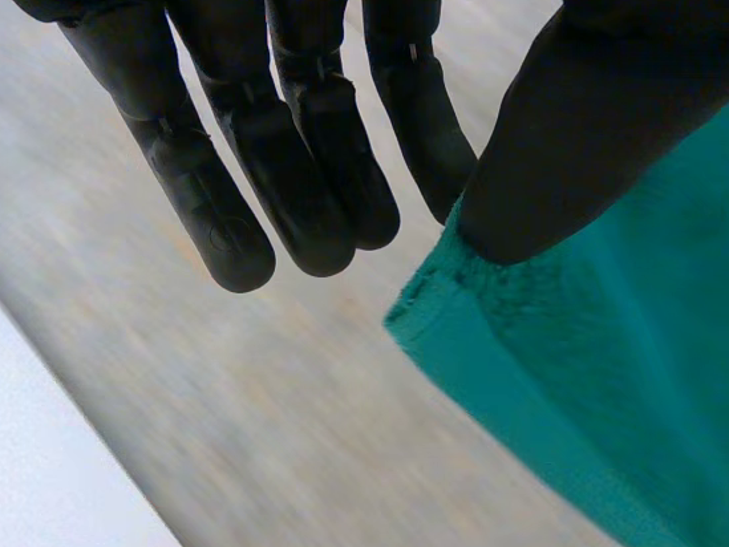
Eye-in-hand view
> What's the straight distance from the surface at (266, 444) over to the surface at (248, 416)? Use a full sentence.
The vector from the surface at (266, 444) to the surface at (248, 416) has a length of 1.5 inches.
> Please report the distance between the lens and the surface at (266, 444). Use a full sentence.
Relative to the camera, the surface at (266, 444) sits at a depth of 23.3 inches.
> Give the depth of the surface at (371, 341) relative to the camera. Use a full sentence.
The depth of the surface at (371, 341) is 23.2 inches.
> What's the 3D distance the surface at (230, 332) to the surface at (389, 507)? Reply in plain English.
Straight-line distance, the surface at (230, 332) to the surface at (389, 507): 10.6 inches.
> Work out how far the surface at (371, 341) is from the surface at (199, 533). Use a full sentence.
A straight line from the surface at (371, 341) to the surface at (199, 533) would be 11.5 inches long.
